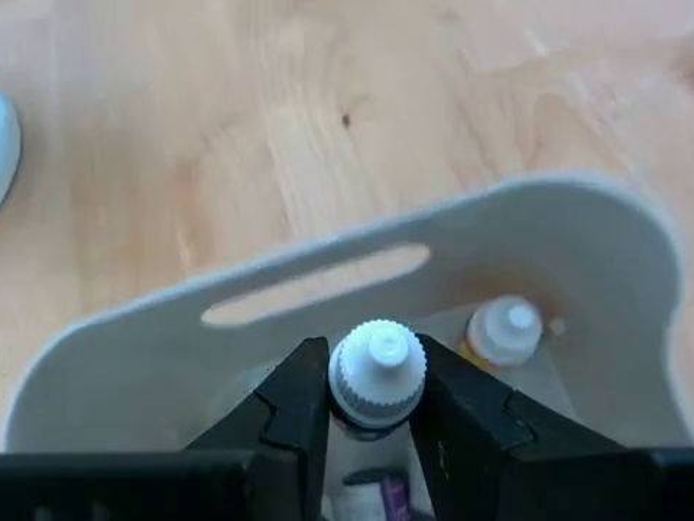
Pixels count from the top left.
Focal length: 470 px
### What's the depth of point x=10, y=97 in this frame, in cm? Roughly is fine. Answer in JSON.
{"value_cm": 21}

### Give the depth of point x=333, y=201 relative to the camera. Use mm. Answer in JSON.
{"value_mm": 173}

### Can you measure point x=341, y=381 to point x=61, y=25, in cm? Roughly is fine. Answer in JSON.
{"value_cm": 24}

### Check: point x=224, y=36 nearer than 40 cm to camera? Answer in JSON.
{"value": true}

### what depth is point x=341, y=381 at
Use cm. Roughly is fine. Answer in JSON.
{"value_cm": 8}

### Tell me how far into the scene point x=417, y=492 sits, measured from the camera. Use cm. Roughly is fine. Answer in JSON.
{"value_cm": 13}

